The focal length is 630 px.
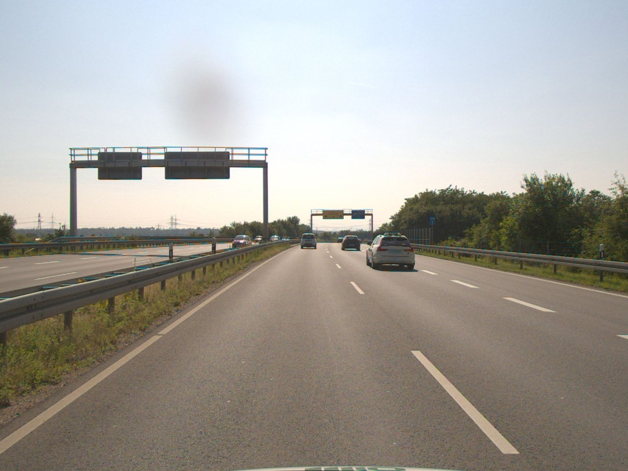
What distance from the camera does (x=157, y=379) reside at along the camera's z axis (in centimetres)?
658

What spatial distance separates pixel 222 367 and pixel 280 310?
545cm

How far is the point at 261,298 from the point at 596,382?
9361mm

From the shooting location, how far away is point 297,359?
7819 millimetres

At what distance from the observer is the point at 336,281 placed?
20.8m

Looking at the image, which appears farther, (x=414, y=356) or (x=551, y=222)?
(x=551, y=222)

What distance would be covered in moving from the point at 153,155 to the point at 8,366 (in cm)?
4658

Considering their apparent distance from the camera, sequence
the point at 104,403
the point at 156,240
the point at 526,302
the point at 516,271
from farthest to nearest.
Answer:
the point at 156,240
the point at 516,271
the point at 526,302
the point at 104,403

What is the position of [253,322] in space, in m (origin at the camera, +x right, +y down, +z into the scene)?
(-1.04, 1.43, 10.99)

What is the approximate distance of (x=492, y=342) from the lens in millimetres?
9259

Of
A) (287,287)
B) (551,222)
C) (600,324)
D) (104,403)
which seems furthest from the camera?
(551,222)

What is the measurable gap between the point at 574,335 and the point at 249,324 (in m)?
5.29

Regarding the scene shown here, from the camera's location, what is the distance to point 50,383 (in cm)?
649

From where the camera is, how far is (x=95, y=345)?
8385 millimetres

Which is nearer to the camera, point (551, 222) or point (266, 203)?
point (551, 222)

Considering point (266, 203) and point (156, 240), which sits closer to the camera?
point (266, 203)

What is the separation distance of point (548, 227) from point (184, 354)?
28.6m

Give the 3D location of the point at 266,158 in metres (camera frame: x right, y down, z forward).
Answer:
(-3.82, -5.92, 51.09)

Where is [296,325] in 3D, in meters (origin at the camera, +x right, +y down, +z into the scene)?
(-0.30, 1.46, 10.84)

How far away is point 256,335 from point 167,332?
4.67 ft

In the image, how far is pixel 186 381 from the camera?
6.63m

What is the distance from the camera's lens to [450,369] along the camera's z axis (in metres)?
7.34

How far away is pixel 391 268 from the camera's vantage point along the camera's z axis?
2948 cm
